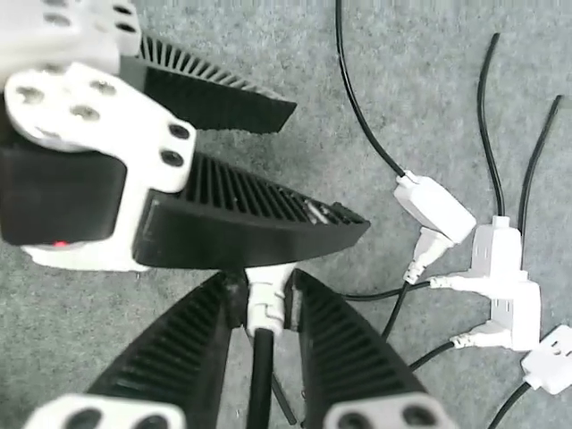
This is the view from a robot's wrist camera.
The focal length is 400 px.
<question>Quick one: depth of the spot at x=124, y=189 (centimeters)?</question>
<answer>9.0 cm</answer>
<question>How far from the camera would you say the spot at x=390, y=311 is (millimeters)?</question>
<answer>288 mm</answer>
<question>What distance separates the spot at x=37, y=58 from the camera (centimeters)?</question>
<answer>8.4 cm</answer>
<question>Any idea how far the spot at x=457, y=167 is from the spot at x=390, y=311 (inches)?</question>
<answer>4.5 in</answer>
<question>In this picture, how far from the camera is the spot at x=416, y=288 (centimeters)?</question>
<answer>28.4 cm</answer>
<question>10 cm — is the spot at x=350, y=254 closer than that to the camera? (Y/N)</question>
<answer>N</answer>
